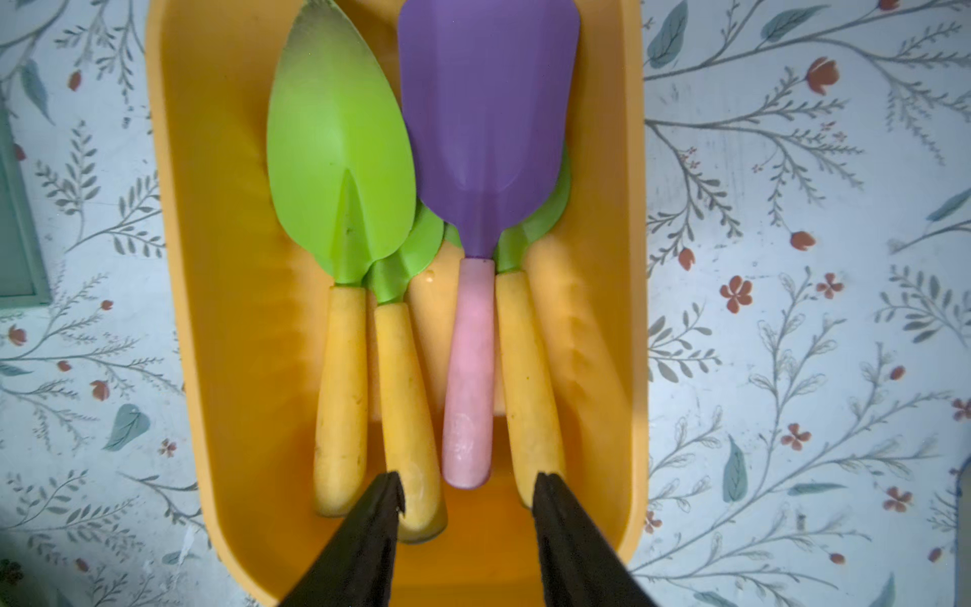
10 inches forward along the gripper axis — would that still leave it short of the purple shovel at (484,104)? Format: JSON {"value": false}
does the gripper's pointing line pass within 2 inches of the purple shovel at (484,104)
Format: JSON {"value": false}
